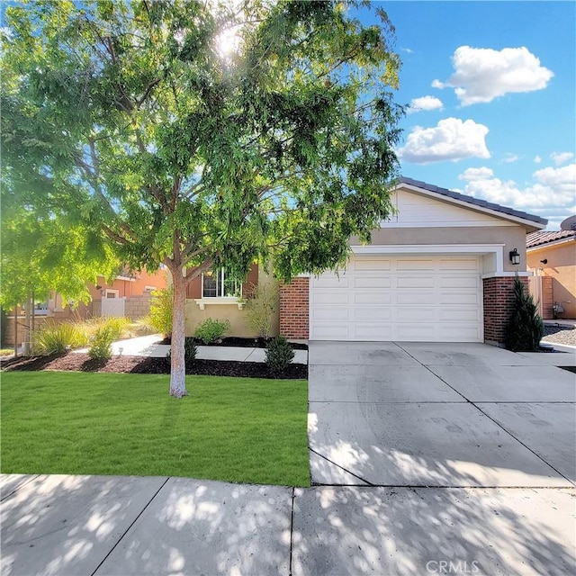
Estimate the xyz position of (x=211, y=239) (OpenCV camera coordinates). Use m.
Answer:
(-1.12, -0.70, 5.27)

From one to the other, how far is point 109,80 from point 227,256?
266 cm

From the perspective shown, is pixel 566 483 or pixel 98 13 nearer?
pixel 566 483

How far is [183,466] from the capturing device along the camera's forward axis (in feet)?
11.7

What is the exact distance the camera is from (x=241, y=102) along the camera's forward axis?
4.01 meters

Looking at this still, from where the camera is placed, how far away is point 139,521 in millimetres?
2719

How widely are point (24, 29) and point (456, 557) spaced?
737 cm

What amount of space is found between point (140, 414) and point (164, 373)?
2335mm

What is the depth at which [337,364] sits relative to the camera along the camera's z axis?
786 centimetres

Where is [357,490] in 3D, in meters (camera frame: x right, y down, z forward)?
(0.61, 1.78, 3.18)

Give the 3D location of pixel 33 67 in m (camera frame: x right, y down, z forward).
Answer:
(-2.86, -2.49, 4.07)

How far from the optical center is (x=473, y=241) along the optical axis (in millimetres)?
10570

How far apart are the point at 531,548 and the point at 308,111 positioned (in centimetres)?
433

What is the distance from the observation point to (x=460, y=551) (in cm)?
244

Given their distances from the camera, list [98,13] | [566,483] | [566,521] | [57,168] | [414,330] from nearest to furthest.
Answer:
[566,521] < [566,483] < [57,168] < [98,13] < [414,330]

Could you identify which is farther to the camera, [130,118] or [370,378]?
[370,378]

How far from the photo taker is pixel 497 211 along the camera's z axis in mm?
10273

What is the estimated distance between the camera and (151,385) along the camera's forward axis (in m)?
6.39

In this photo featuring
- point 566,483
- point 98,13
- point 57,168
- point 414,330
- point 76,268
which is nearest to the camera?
point 566,483

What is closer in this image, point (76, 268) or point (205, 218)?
point (205, 218)

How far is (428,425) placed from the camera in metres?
4.65

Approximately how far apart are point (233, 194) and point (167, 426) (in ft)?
9.81

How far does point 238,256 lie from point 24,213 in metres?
3.16
